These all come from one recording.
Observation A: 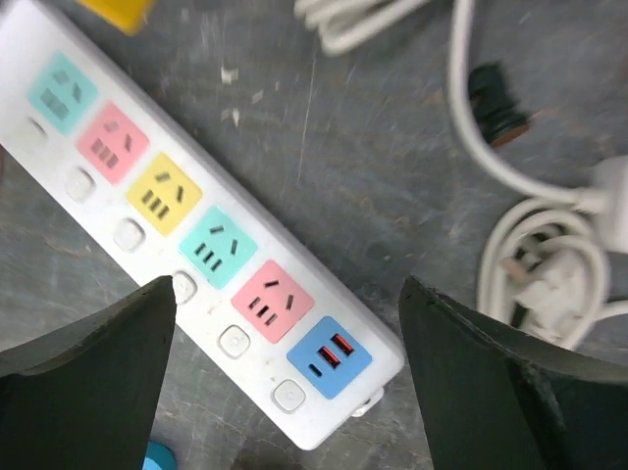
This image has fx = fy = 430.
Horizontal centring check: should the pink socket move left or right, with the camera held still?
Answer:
right
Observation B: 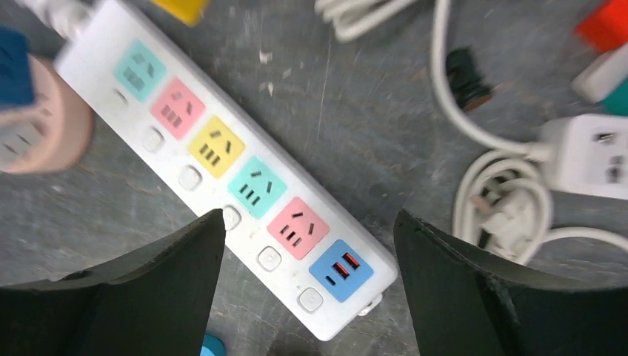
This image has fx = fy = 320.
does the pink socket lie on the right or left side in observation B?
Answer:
left
